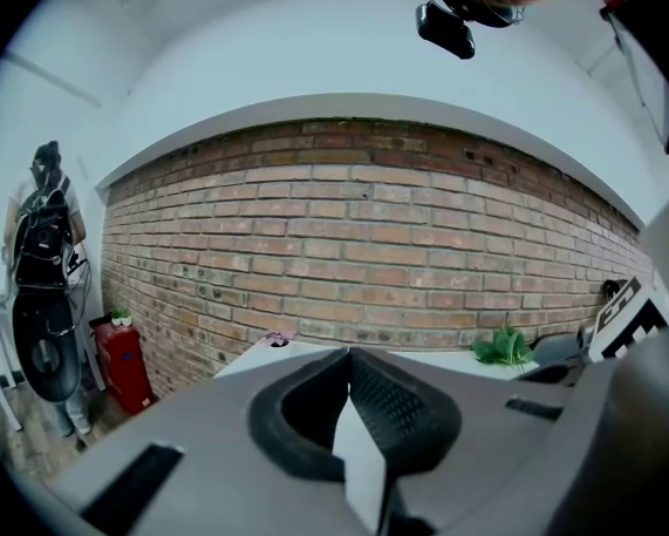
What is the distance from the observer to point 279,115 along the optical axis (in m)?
0.428

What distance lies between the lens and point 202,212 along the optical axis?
1.844ft

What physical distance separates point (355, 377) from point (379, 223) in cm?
42.8

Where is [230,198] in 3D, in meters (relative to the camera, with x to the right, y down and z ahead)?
(-0.358, -0.234, 0.540)

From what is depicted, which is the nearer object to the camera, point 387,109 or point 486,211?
point 387,109

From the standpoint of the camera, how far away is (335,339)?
49.1cm

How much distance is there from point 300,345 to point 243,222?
0.418 metres

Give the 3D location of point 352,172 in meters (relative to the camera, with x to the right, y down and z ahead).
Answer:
(0.048, -0.276, 0.474)

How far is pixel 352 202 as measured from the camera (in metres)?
0.476

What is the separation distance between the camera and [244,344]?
54.1cm

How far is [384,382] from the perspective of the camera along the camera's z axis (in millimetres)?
73

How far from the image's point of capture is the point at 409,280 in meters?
0.456

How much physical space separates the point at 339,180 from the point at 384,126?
23.9cm

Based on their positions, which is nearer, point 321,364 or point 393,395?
point 393,395

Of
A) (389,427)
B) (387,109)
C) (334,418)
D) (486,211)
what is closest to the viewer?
(389,427)

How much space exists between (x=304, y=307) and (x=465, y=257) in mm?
490

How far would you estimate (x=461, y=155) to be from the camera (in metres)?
0.418

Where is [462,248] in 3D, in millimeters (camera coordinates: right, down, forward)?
(361, -56, 429)

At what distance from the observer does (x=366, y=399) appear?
8.7 centimetres

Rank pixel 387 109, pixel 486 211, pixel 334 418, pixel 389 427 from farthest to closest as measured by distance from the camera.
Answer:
1. pixel 486 211
2. pixel 387 109
3. pixel 334 418
4. pixel 389 427

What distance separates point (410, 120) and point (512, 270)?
55.5 centimetres

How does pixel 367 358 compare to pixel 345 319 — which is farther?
pixel 345 319

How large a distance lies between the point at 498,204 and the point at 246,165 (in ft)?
2.744
